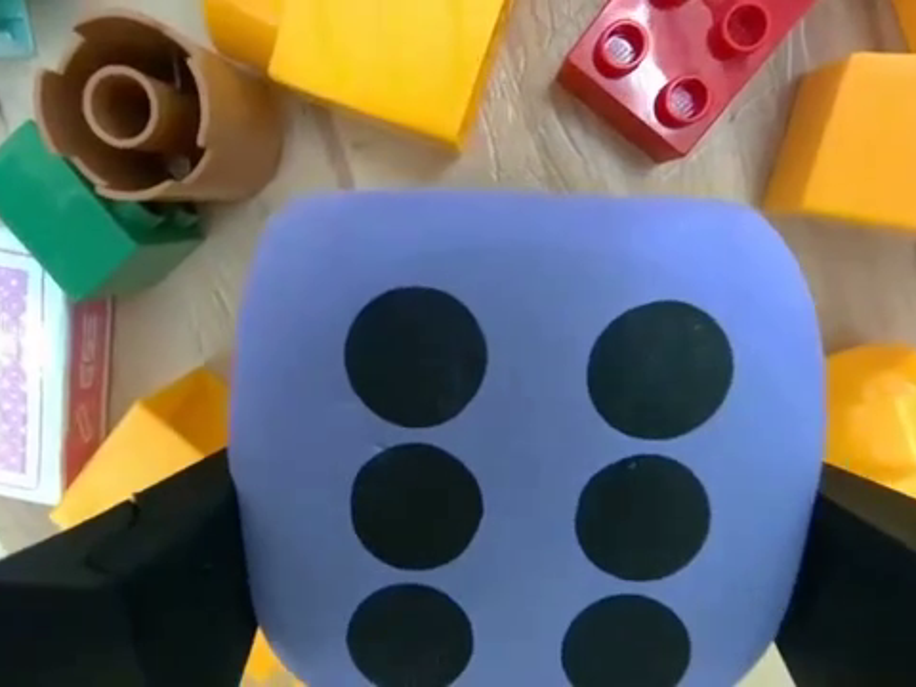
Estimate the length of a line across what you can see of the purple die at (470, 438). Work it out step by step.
Actual size ≈ 7.2 cm
Endpoints: (233, 438), (821, 438)
Size in the image = 821 - 233 = 588 px
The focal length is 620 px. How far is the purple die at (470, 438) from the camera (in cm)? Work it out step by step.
Depth = focal length · actual size / size in the image = 620 · 7.2 / 588 = 7.6 cm
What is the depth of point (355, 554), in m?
0.078
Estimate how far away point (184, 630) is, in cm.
6.9
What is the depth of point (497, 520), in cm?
7.7
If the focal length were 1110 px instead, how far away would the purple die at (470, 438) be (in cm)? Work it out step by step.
Depth = focal length · actual size / size in the image = 1110 · 7.2 / 588 = 13.6 cm
